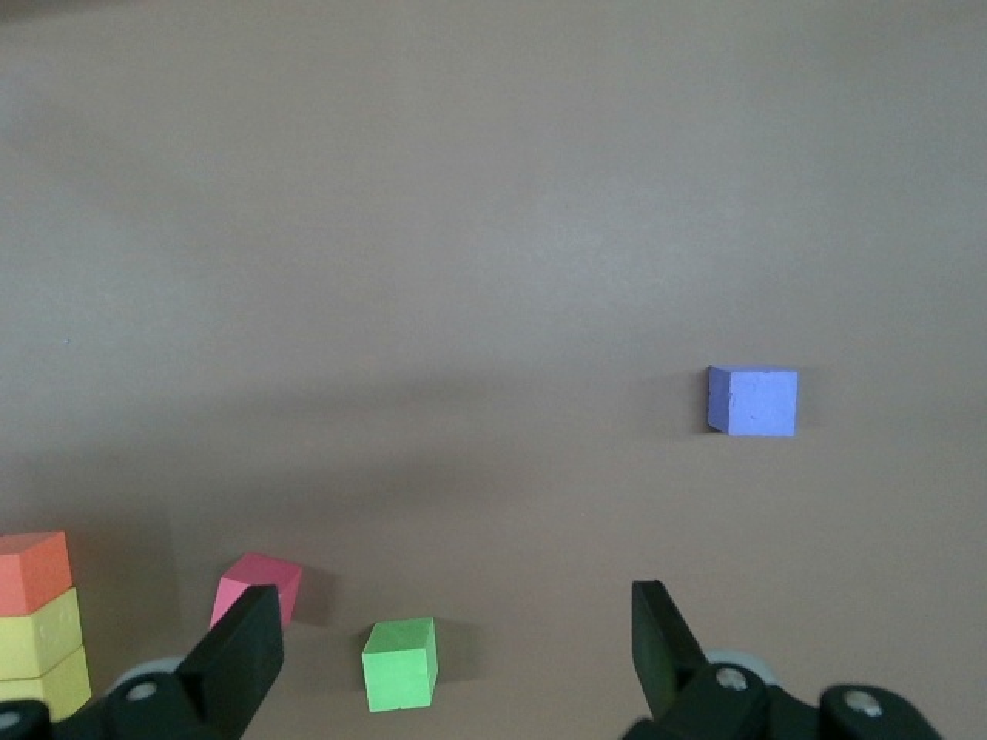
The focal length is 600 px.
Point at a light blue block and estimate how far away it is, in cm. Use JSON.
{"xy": [751, 400], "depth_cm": 52.1}
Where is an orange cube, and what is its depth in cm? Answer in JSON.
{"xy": [36, 574], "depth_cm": 57.2}
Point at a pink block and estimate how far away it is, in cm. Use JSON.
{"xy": [255, 569], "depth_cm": 58.2}
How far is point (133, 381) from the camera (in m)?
0.594
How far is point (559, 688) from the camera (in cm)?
61.8
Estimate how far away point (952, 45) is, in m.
0.546
